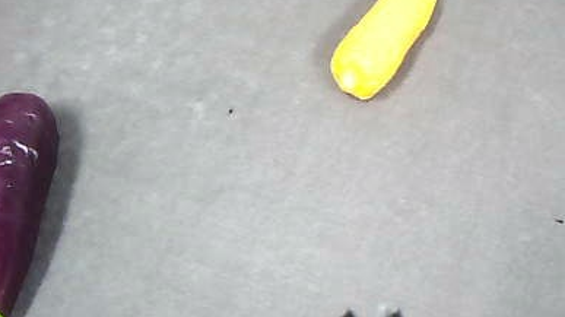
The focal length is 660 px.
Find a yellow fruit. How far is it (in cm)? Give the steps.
Location: (384, 32)
Endpoints: (363, 15), (409, 50)
Apparent size = √((409 − 363)² + (50 − 15)²) = 58 px
True size ≈ 4.3 cm
Distance from the camera = focal length × true size ÷ apparent size = 660 × 4.3 ÷ 58 = 48.9 cm
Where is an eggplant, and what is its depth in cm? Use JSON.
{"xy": [6, 215], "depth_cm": 37.2}
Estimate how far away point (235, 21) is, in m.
0.514
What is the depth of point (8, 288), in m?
0.361
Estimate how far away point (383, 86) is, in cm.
48.2
